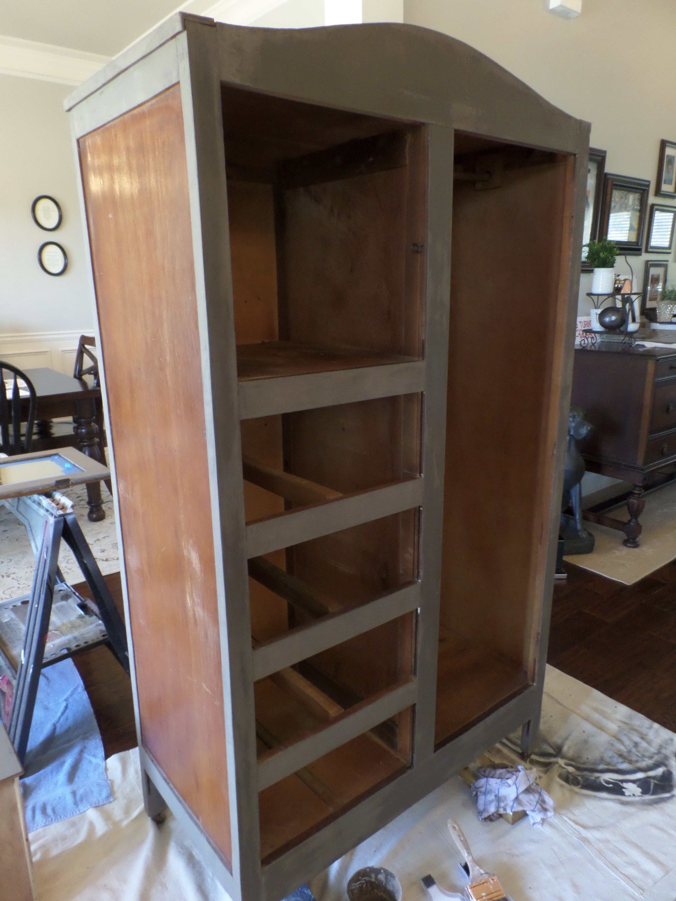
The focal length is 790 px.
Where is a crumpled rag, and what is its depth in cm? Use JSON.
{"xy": [511, 794], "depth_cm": 193.6}
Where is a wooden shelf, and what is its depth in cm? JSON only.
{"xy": [304, 359], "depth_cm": 168.5}
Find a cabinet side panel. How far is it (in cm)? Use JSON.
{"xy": [160, 442], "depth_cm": 153.9}
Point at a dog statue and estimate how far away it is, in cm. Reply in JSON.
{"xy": [573, 487], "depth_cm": 343.9}
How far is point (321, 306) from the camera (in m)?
1.914
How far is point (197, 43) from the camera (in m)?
1.212
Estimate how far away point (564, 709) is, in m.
2.358
